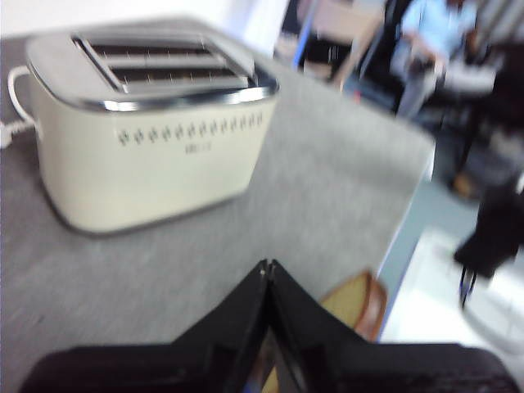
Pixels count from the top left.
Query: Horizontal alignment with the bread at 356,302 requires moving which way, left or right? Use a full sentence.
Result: In this image, the bread at 356,302 sits on the gripper's right.
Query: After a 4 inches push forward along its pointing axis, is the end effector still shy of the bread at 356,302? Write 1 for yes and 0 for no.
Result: 1
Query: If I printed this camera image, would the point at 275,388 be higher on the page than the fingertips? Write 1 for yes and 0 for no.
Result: 0.
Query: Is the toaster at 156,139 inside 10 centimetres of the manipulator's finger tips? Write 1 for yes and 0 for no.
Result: 0
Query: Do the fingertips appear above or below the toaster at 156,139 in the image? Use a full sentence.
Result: In the image, the fingertips are below the toaster at 156,139.
